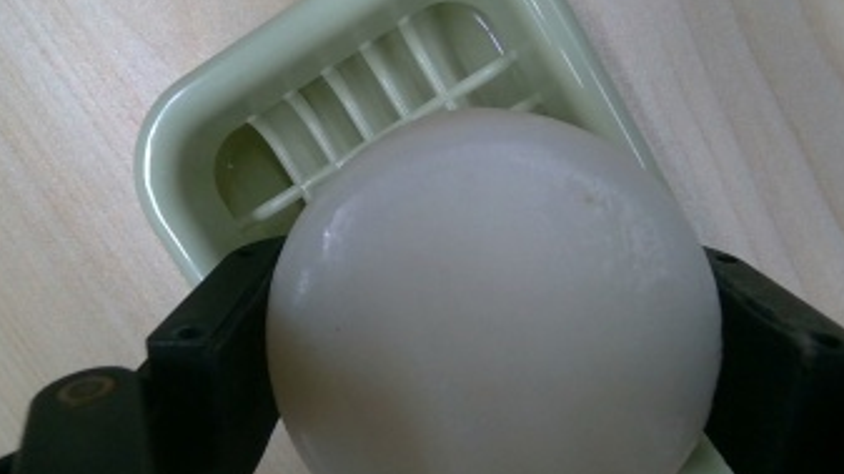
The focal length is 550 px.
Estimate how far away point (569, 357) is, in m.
0.069
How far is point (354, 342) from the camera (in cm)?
7.1
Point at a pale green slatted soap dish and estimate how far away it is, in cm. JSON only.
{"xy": [439, 31], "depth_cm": 10.9}
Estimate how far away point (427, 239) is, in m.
0.067
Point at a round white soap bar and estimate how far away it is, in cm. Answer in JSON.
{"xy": [494, 342], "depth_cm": 6.9}
